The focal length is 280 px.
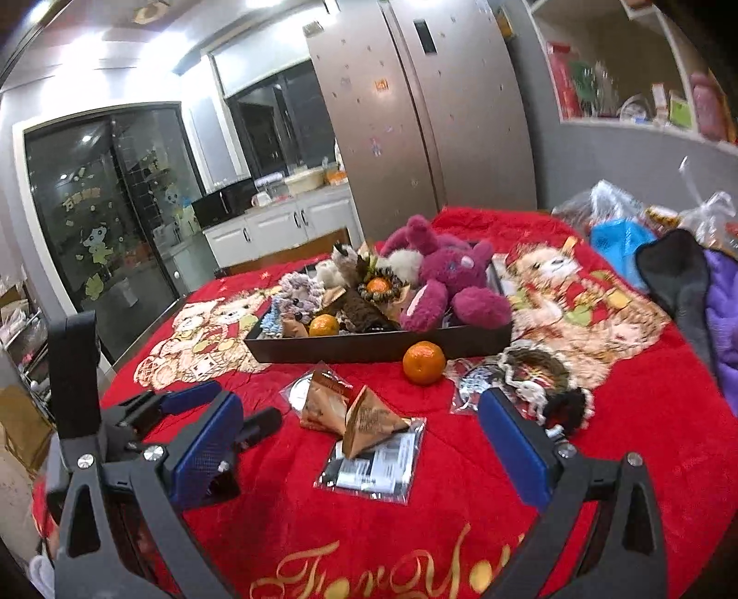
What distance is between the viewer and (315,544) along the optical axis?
14.5 centimetres

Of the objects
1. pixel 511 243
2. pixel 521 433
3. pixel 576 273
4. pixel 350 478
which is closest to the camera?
pixel 521 433

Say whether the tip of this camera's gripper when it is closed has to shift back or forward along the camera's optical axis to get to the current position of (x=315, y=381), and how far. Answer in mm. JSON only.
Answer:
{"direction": "forward", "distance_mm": 99}

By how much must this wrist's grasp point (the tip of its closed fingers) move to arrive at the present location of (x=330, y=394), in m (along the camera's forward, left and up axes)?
(0.099, 0.027, -0.036)

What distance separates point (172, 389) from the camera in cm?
34.6

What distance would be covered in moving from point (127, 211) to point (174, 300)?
0.781 meters

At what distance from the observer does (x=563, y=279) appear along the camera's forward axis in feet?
0.975

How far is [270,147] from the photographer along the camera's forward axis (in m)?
2.005

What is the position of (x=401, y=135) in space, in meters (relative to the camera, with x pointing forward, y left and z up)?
(1.074, -0.181, 0.763)

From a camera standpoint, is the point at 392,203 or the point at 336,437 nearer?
the point at 336,437

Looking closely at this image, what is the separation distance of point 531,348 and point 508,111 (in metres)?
1.221

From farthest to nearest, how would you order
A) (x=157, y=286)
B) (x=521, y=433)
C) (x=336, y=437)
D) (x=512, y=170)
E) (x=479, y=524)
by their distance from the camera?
(x=157, y=286), (x=512, y=170), (x=336, y=437), (x=479, y=524), (x=521, y=433)

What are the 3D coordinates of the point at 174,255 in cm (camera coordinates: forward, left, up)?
(189.2, 149.6, 41.9)

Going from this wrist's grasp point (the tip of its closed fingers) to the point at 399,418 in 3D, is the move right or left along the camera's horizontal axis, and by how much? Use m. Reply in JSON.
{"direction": "right", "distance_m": 0.030}

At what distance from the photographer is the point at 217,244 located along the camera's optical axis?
2021mm

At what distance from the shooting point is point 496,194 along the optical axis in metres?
1.125

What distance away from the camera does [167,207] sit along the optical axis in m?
1.732

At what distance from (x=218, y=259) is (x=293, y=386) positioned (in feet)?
7.144

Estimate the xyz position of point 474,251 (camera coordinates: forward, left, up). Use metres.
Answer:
(0.335, -0.144, 0.071)

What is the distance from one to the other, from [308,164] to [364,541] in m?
2.287

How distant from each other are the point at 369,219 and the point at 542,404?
1281 mm

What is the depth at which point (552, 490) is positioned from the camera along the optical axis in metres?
0.052

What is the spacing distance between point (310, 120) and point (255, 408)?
2.206 meters

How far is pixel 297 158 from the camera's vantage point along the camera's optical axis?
2.018 metres

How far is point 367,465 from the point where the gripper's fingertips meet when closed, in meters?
0.105

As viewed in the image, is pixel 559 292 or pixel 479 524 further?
pixel 559 292

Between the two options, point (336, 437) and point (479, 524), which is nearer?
point (479, 524)
